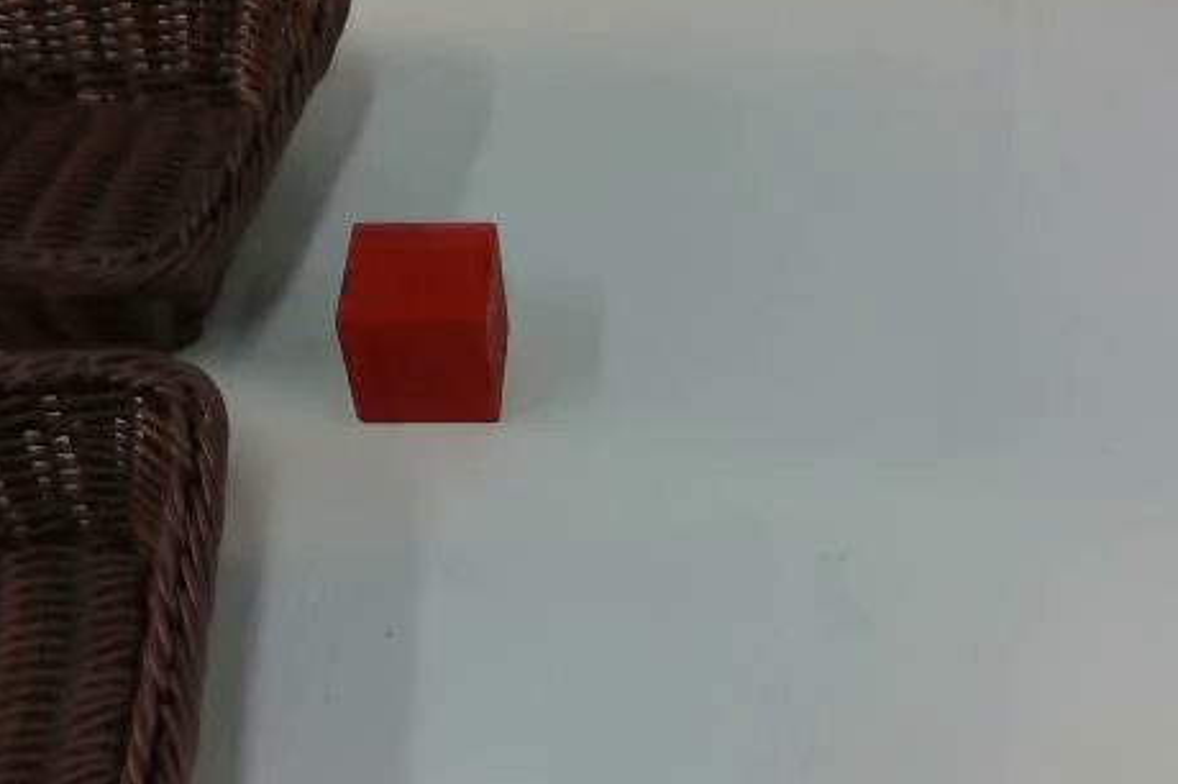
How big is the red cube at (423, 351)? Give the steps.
True span ≈ 6.6 cm
Opposite edges: (423, 224), (423, 421)
Apparent span = 421 - 224 = 197 px
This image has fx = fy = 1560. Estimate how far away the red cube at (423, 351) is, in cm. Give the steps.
Depth = focal length · true span / apparent span = 1560 · 6.6 / 197 = 52.3 cm
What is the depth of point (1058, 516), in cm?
48.9
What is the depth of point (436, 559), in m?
0.493
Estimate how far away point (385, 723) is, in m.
0.455
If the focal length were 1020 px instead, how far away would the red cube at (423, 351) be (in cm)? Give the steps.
Depth = focal length · true span / apparent span = 1020 · 6.6 / 197 = 34.2 cm
